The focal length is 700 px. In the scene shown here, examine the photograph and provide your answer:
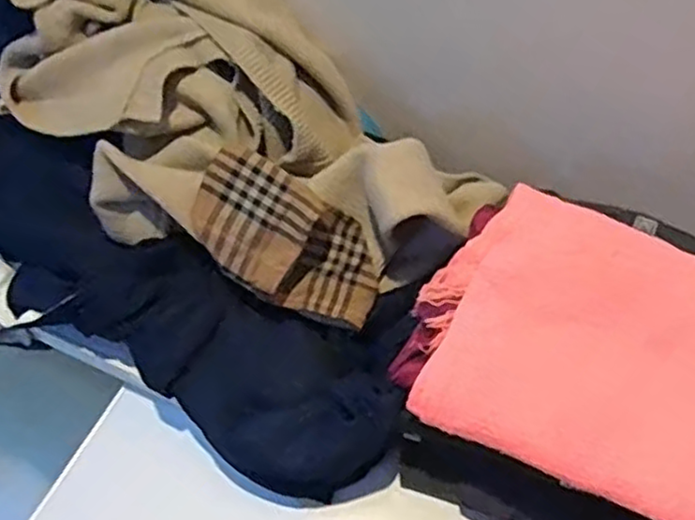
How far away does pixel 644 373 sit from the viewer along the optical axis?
0.499 m

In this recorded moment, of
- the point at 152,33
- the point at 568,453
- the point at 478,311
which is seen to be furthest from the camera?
the point at 152,33

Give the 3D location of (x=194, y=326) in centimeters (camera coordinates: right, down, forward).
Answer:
(-13.5, 6.1, 62.1)

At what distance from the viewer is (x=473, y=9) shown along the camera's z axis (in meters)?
0.712

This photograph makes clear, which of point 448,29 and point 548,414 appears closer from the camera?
point 548,414

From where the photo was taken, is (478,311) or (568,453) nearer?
(568,453)

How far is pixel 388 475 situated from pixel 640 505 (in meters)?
0.246

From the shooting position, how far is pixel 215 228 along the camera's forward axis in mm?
592

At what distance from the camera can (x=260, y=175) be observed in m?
0.591

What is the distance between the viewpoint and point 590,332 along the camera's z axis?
0.518 metres

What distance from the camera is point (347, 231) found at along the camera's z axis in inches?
25.01

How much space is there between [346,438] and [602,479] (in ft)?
0.676

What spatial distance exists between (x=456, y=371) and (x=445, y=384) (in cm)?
1.4

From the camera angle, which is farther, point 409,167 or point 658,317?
point 409,167

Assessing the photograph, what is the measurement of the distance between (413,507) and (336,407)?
13.7 cm

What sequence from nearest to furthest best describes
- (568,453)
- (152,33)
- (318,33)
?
(568,453) → (152,33) → (318,33)

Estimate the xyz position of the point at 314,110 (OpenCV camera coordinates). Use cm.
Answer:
(-3.0, -13.9, 67.9)

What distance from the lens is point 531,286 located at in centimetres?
53.9

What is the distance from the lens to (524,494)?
582 mm

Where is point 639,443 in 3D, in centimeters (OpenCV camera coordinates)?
(20.8, 13.1, 47.8)

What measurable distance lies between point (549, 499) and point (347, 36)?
46.9cm

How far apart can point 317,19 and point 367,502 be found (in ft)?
1.509

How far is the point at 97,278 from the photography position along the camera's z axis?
0.626m
